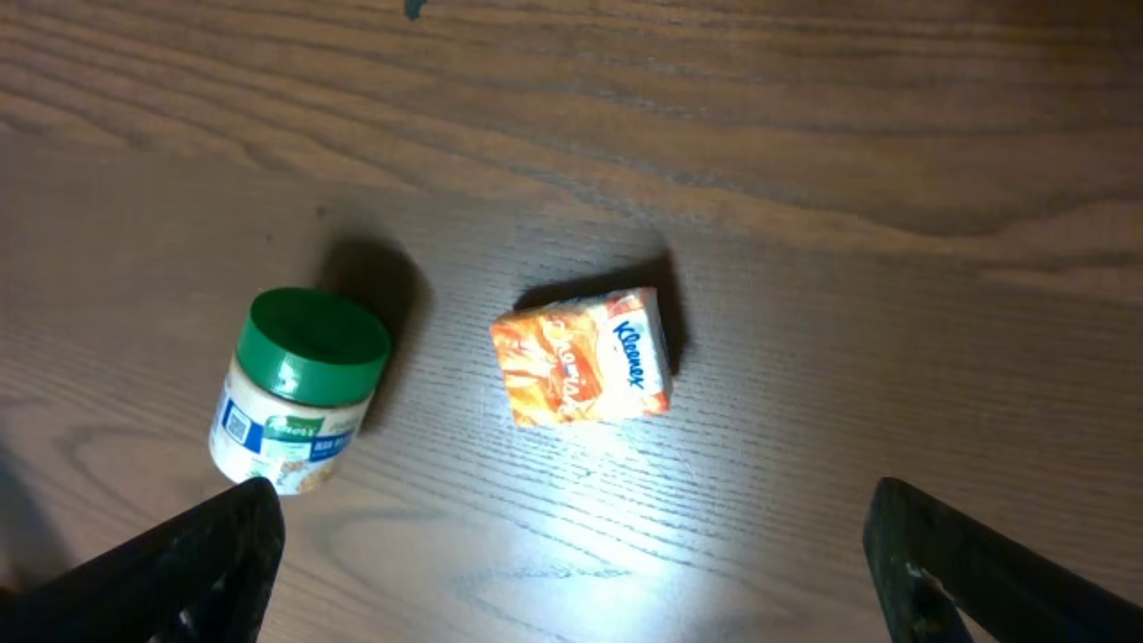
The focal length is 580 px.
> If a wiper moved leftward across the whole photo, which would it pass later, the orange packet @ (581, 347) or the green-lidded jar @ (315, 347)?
The green-lidded jar
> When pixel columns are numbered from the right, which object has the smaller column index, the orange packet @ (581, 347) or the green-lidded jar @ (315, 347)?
The orange packet
